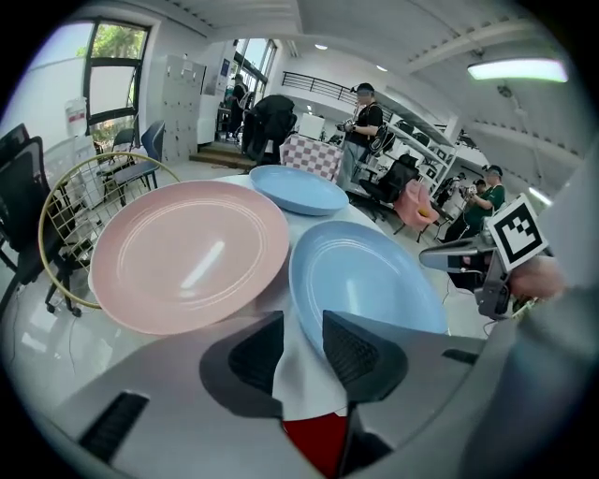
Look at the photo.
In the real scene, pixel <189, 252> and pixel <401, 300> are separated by 28 cm, point to point.
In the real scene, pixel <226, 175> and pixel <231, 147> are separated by 112 cm, point to point.
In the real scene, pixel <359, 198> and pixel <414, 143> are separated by 137 cm, point to point.
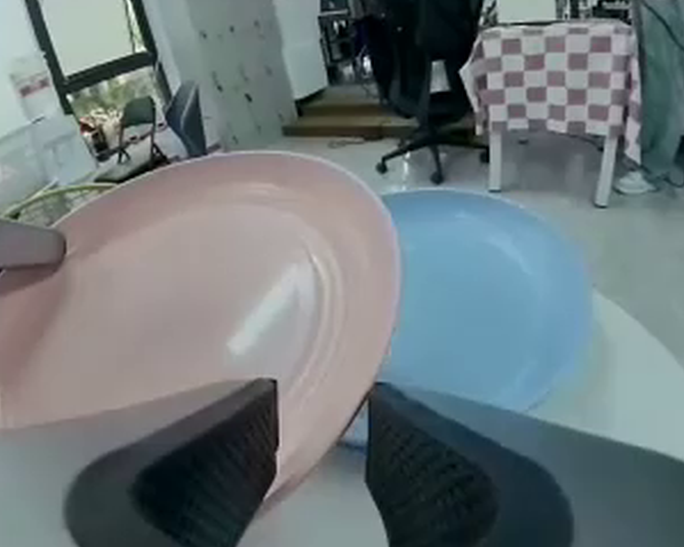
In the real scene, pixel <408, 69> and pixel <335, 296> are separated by 170 cm, point to point.
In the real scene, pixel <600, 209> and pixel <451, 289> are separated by 150 cm, point to point.
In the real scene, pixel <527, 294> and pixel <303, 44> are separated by 340 cm, point to point.
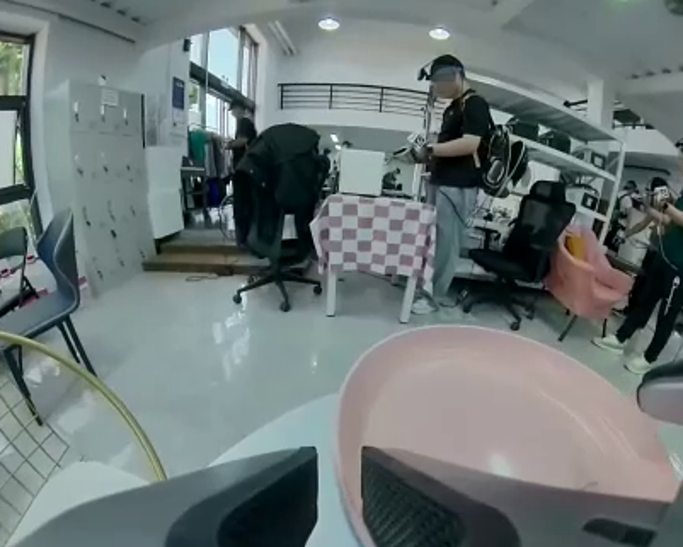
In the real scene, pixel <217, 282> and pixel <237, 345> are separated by 99 cm, point to point.
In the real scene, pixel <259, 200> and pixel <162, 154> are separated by 199 cm, point to point.
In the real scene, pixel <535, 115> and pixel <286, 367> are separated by 301 cm, point to point.
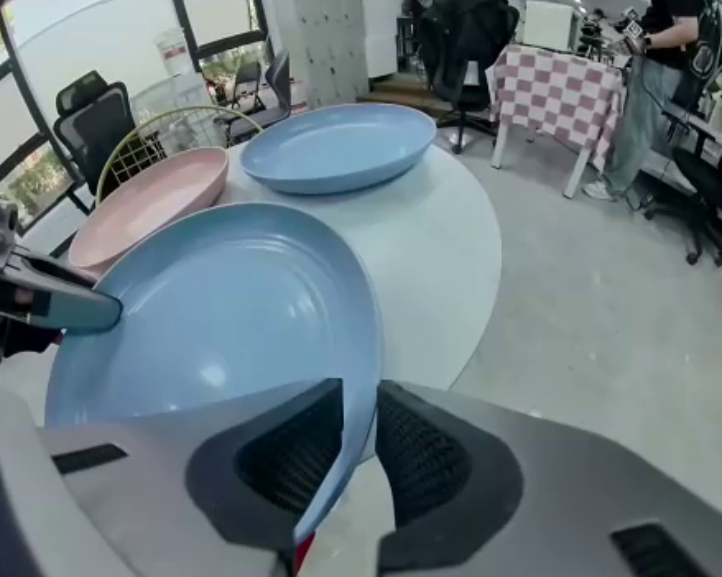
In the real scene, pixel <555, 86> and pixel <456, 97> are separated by 63 cm, point to point.
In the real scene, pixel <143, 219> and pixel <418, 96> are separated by 287 cm, point to point.
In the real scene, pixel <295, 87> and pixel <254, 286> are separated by 288 cm, point to point.
